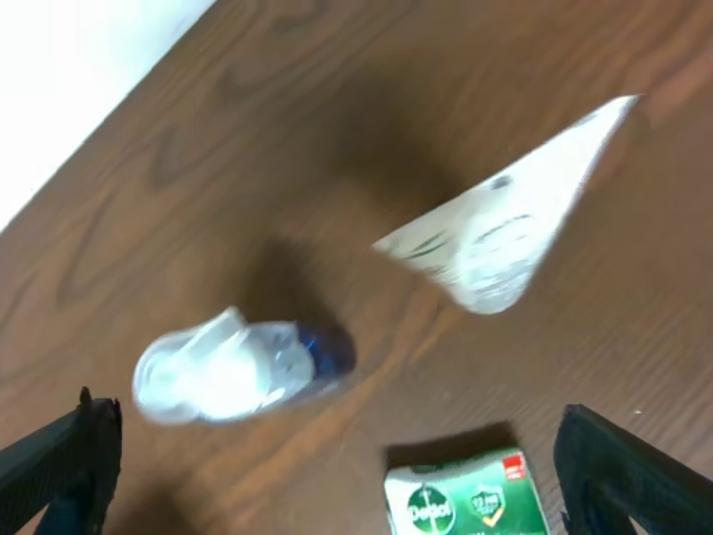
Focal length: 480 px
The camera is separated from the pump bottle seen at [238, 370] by 21.1 centimeters.
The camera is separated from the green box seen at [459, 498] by 28.3 centimeters.
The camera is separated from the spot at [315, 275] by 36.1 centimeters.
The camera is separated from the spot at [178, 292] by 38.6 centimeters.
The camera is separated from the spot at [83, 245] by 41.6 centimeters.
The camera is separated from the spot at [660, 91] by 32.6 centimeters.
